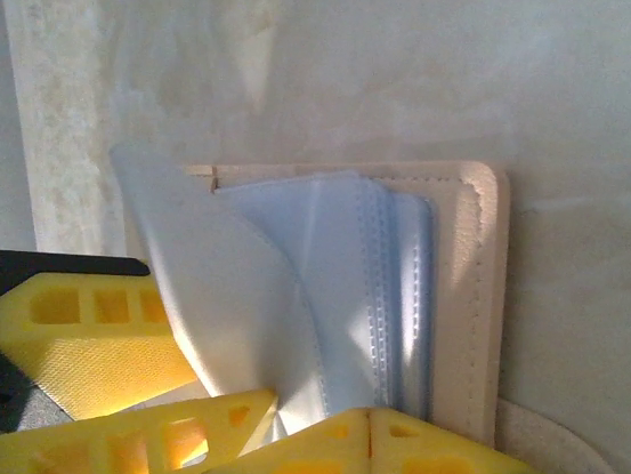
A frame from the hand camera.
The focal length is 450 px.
After a vertical flip (top swapped with bottom), which half of the image would the part of the tan cover at column 479, row 281 be in, right or left?
right
If this photo were printed as a transparency, would the tan cover at column 479, row 281 appear on the right or left when viewed face-up?
right
